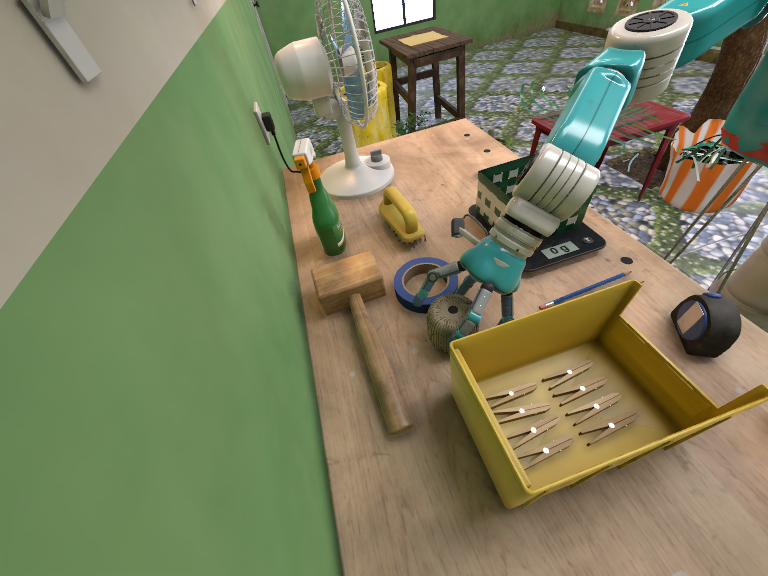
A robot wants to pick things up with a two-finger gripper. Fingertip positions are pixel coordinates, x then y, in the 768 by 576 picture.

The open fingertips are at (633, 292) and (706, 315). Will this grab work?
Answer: No

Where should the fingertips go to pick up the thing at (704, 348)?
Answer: [[665, 311], [754, 343]]

